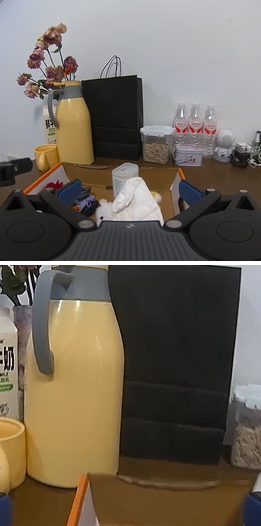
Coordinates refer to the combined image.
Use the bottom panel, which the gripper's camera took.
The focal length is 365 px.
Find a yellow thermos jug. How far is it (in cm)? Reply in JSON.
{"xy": [73, 377], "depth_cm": 45.1}
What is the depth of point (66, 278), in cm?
42.8
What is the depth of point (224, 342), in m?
0.550
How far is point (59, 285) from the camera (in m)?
0.443
